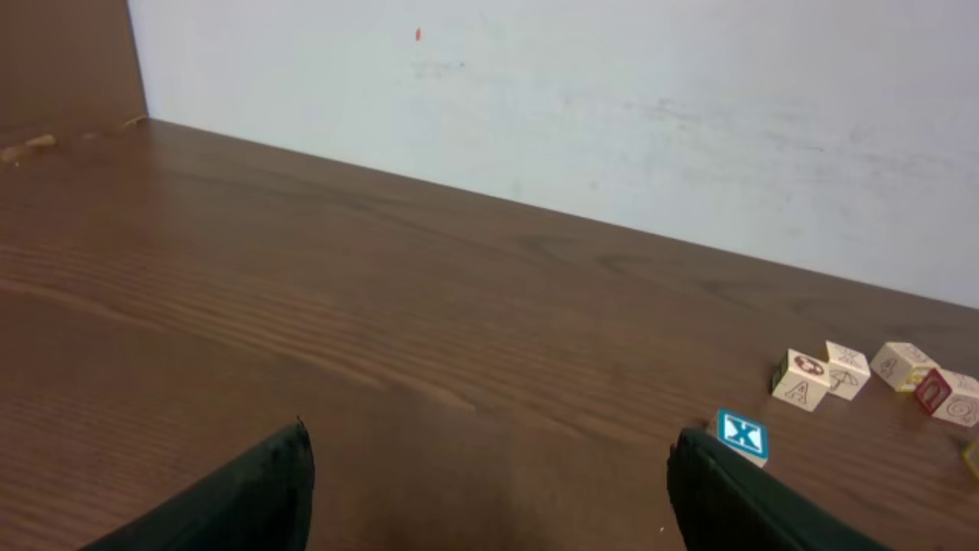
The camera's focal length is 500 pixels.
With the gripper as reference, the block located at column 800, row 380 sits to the right.
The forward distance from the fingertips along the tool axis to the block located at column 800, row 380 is two hundred twenty-seven millimetres.
